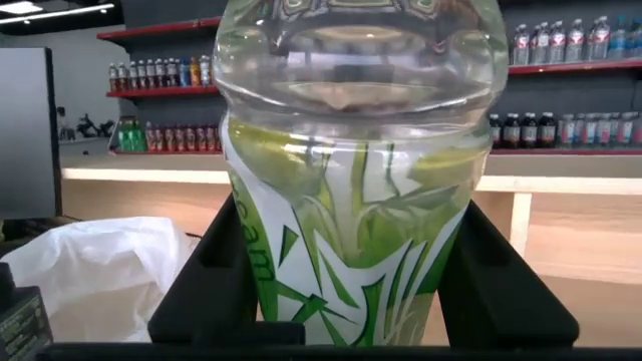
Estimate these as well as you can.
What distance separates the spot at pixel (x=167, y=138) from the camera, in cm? 204.5
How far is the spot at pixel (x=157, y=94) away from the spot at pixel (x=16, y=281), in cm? 199.0
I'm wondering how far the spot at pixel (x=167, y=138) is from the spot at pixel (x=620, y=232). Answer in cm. 212.8
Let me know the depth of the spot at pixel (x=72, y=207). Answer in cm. 73.5
